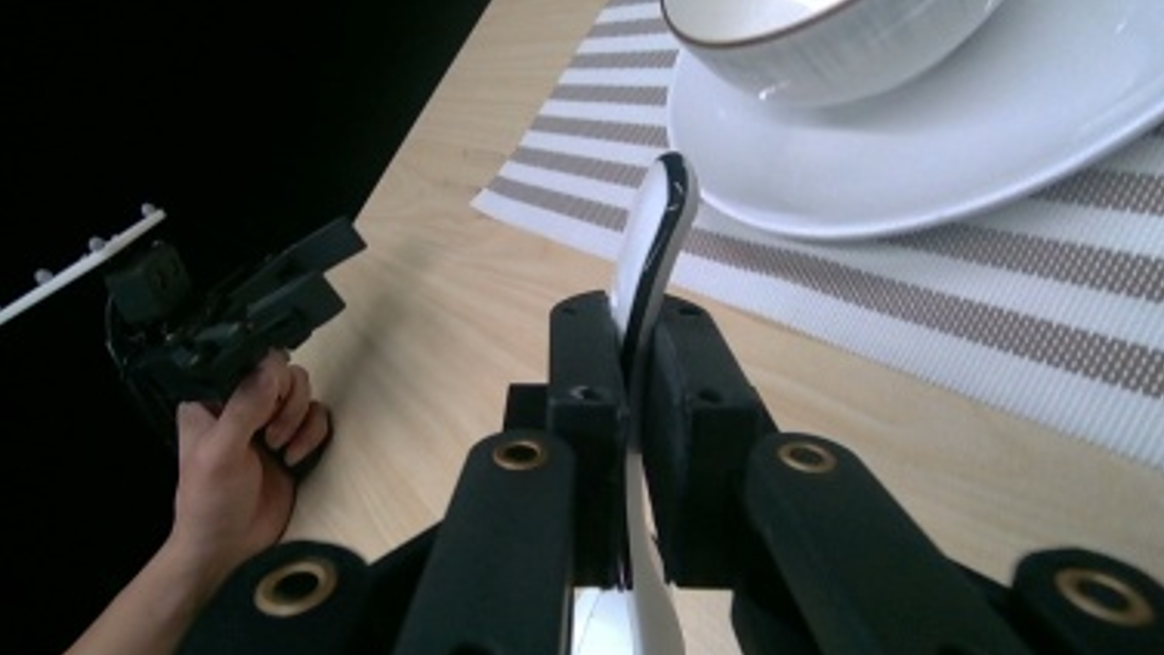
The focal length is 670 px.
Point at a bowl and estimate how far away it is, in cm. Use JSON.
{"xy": [866, 13], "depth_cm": 17.4}
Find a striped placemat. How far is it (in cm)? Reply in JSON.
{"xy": [1035, 304], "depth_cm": 17.4}
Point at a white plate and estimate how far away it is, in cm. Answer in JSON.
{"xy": [1082, 66], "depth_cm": 18.7}
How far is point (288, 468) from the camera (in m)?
0.40
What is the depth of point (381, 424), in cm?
37.7
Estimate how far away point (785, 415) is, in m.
0.21
